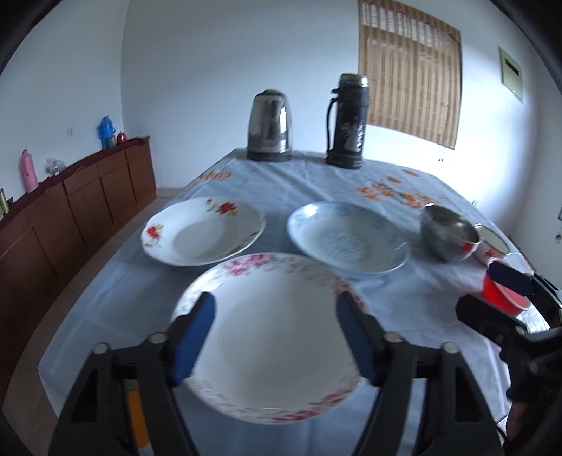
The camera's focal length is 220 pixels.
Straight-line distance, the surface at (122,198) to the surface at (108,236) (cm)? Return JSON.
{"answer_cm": 41.1}
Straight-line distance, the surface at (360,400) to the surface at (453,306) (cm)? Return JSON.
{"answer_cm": 18.8}
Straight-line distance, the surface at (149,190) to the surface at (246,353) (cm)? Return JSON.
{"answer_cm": 253.8}
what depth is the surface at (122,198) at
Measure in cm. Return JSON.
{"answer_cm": 172.6}
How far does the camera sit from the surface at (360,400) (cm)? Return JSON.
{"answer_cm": 13.0}
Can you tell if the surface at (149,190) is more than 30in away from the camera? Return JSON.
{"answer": true}
